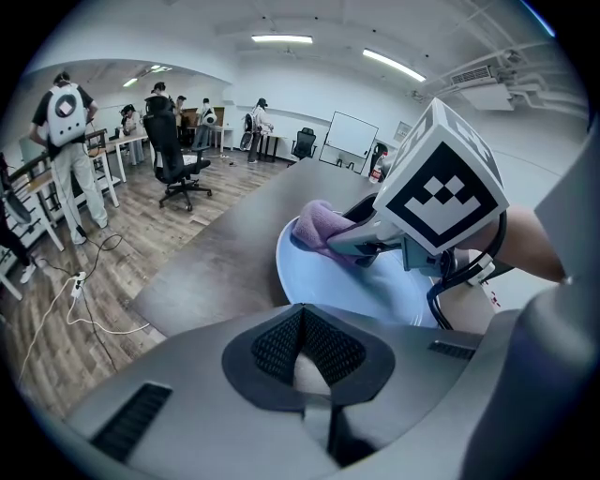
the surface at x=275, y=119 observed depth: 345 cm
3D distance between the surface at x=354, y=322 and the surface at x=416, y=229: 7 cm
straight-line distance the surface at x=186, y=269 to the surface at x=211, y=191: 201 cm
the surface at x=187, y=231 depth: 116 cm
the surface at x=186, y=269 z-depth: 14 cm
